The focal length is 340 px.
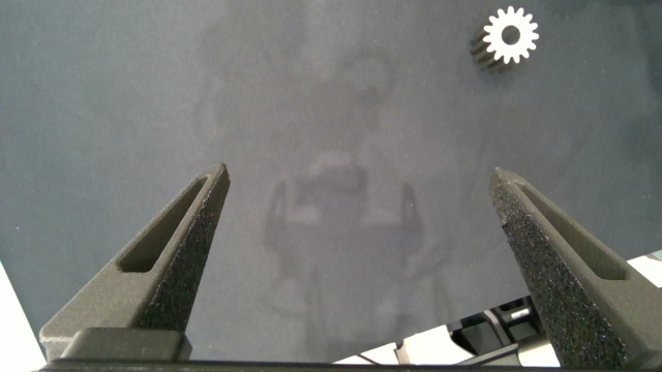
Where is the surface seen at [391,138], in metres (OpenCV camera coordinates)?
(0.052, -0.040, 0.286)

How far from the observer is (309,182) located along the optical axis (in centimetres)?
28.9

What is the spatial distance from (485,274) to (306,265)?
15.8 centimetres

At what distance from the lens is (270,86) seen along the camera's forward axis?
282 millimetres

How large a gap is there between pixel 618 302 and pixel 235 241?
265mm

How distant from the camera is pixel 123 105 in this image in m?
0.281

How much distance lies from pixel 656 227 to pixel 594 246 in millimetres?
300

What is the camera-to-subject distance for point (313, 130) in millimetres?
285

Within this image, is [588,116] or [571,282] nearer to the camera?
[571,282]

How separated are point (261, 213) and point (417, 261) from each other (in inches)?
5.62

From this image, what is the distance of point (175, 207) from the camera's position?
0.315ft

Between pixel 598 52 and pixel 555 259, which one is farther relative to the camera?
pixel 598 52

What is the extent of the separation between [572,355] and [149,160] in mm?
302

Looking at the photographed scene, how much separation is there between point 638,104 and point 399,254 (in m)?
0.242

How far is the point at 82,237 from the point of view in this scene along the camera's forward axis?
28.8cm

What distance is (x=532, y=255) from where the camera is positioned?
97mm

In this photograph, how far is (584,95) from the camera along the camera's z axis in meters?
0.285

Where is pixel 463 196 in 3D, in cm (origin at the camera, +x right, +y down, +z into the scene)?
(11.5, 1.0, 29.0)

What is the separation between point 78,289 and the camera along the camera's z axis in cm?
29.1

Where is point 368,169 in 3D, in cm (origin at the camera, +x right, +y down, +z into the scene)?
(3.3, -1.3, 28.8)

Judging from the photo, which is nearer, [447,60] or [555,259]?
[555,259]
